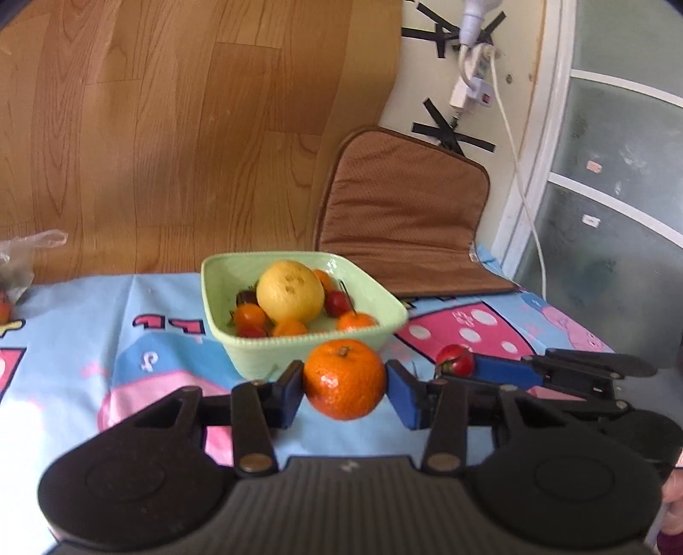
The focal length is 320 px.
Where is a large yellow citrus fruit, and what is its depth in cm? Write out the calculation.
Pixel: (290, 291)
Endpoints: (268, 268), (312, 319)
Span in pixels = √((312 - 268)² + (319 - 268)²) = 67 px
Real span ≈ 6.3 cm
Distance from the camera = focal length · real span / span in pixels = 320 · 6.3 / 67 = 30.1 cm
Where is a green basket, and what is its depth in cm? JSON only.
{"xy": [226, 274], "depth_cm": 33.8}
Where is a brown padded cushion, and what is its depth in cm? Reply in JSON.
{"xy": [401, 208], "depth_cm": 54.3}
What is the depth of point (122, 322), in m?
0.266
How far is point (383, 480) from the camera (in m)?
0.053
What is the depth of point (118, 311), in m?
0.279
